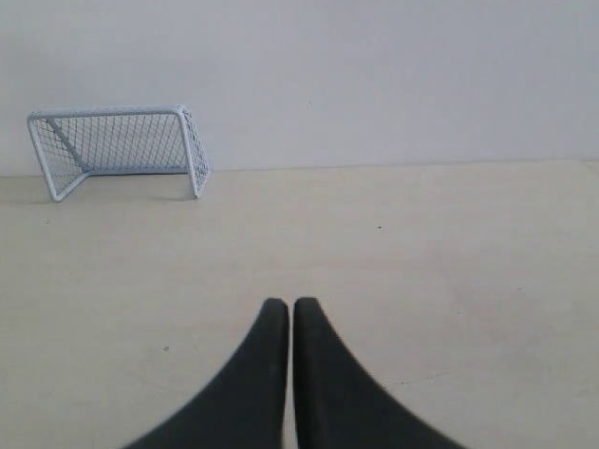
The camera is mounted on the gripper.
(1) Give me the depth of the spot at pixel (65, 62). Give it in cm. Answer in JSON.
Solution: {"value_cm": 61.3}
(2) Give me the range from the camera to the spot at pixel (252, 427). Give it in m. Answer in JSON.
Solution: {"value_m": 0.065}
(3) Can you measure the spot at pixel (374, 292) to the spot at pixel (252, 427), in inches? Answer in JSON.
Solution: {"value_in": 15.2}
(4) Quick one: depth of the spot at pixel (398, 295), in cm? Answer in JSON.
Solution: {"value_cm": 43.6}
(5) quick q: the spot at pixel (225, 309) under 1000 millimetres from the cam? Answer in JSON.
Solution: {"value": true}
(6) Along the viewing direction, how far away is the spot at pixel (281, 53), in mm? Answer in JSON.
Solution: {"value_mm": 594}
